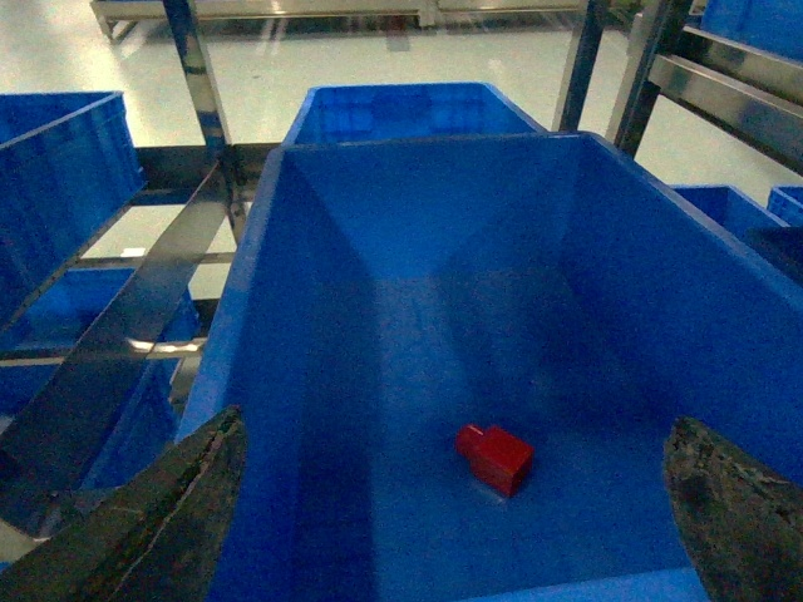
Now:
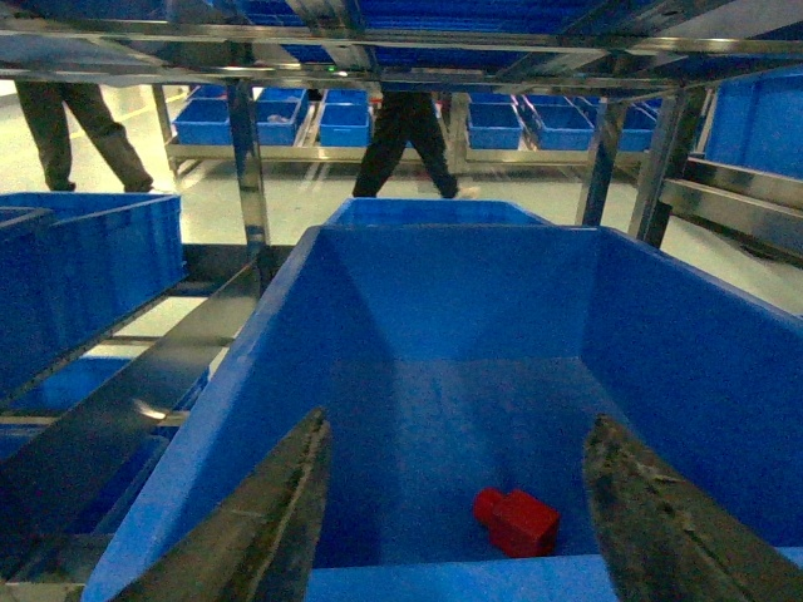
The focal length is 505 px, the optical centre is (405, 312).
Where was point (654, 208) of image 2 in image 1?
[641, 89]
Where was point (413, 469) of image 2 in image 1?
[397, 401]
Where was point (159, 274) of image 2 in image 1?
[116, 187]
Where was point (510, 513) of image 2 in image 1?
[488, 451]
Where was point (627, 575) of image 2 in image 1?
on the gripper
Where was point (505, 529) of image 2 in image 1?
[484, 464]
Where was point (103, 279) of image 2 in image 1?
[56, 204]
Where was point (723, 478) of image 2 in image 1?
[683, 404]
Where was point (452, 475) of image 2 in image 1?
[434, 405]
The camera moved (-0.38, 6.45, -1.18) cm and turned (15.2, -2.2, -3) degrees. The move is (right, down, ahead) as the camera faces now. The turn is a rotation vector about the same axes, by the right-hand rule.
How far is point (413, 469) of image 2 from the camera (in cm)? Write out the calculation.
Same point in image 1: (397, 401)
Lens distortion: small
With the camera's turn undone = (397, 401) rotated by (-15.2, 2.2, 3) degrees = (408, 549)
Parallax in y = 549 - 469 = 80 px
Pixels from centre = 549 - 312 = 237 px
Depth = (focal length * move down - pixels from centre * move ahead) / parallax = (505 * 6.45 - 237 * (-1.18)) / 80 = (3257.25 - (-279.66)) / 80 = 3536.91 / 80 = 44.2 cm
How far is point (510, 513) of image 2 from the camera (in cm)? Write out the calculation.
Same point in image 1: (488, 451)
Lens distortion: small
With the camera's turn undone = (488, 451) rotated by (-15.2, 2.2, 3) degrees = (507, 618)
Parallax in y = 618 - 513 = 105 px
Pixels from centre = 618 - 312 = 306 px
Depth = (focal length * move down - pixels from centre * move ahead) / parallax = (505 * 6.45 - 306 * (-1.18)) / 105 = (3257.25 - (-361.08)) / 105 = 3618.33 / 105 = 34.5 cm
